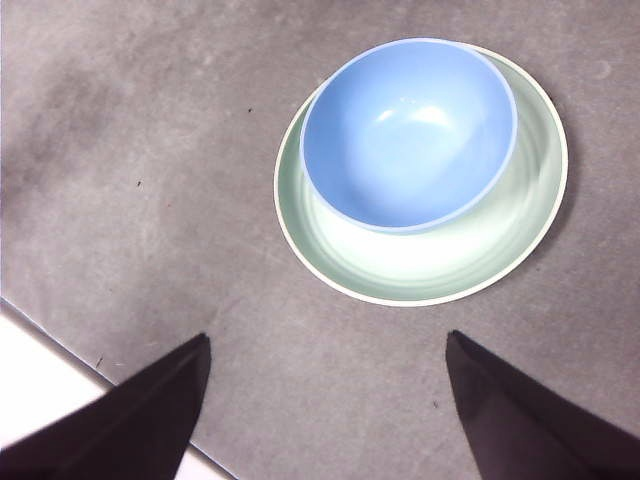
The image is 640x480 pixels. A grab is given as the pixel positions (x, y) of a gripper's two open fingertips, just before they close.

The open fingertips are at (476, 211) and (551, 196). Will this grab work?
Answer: No

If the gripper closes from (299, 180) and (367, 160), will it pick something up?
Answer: Yes

